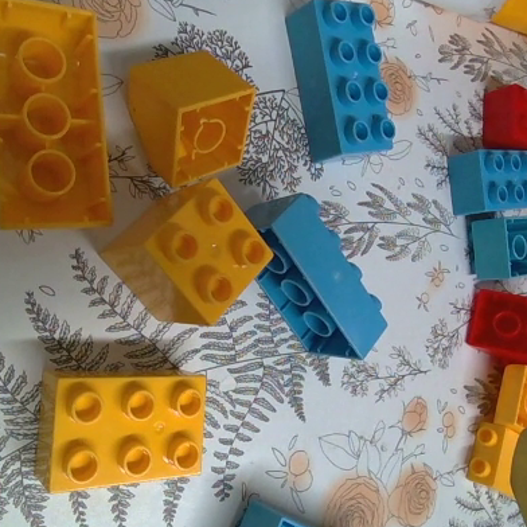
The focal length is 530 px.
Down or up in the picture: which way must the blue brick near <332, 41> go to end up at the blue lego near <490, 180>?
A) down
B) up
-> A)
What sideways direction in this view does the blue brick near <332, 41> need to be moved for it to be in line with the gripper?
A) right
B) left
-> B)
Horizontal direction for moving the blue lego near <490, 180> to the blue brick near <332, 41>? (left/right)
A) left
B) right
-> A)
